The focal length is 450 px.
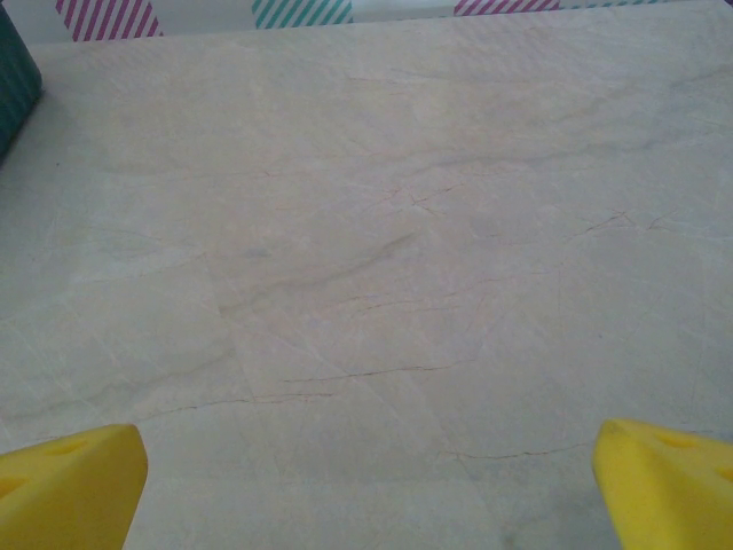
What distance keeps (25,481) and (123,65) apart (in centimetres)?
37.5

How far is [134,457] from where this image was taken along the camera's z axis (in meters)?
0.09

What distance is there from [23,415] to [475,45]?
347 mm

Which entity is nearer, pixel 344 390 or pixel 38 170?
pixel 344 390

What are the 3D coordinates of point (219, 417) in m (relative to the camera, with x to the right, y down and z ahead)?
(-0.053, 0.052, 0.166)

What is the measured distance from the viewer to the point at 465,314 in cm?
18.5

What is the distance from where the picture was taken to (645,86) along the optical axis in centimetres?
27.9

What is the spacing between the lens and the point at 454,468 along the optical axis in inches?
5.85

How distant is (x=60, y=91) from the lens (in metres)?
0.34

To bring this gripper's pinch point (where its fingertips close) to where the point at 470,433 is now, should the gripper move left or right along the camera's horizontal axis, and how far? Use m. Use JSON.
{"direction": "right", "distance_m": 0.036}

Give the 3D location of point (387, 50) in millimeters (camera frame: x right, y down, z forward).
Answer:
(20, -168, 334)

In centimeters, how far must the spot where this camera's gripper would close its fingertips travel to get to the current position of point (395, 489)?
6.4

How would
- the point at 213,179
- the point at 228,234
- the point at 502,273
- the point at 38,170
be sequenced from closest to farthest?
the point at 502,273 → the point at 228,234 → the point at 213,179 → the point at 38,170

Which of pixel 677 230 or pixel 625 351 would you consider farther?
pixel 677 230

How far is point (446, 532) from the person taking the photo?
0.449 ft

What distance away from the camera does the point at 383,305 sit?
19.1 centimetres

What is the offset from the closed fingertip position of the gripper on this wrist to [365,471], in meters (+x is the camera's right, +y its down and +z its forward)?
(0.000, 0.030, 0.057)

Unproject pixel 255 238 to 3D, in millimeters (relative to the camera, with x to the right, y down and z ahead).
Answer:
(-52, -19, 222)

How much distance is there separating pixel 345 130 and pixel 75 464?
237mm

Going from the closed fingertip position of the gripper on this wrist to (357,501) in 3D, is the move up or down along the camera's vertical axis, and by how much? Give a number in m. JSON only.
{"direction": "down", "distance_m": 0.037}

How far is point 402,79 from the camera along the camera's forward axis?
30.6 centimetres

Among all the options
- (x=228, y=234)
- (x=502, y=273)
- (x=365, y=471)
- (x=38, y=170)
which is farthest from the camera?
(x=38, y=170)

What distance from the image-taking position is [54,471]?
70 millimetres

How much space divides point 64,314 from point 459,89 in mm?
258

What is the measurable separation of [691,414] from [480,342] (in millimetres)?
74

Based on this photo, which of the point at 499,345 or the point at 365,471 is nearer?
the point at 365,471

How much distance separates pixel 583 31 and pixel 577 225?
20.6 centimetres
